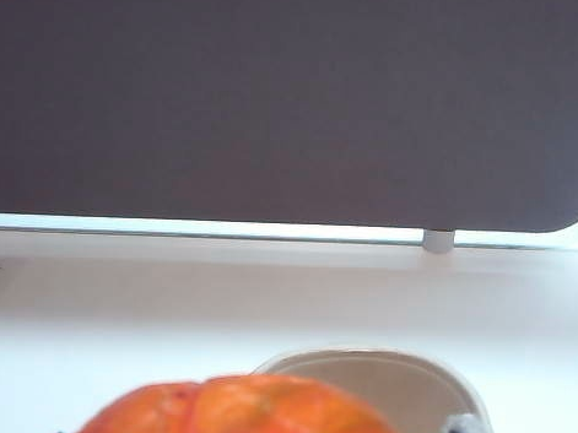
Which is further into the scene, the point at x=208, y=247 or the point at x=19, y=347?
point at x=208, y=247
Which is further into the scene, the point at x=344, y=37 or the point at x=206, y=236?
point at x=206, y=236
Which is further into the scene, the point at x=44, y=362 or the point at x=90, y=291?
point at x=90, y=291
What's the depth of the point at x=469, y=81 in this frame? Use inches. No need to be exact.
13
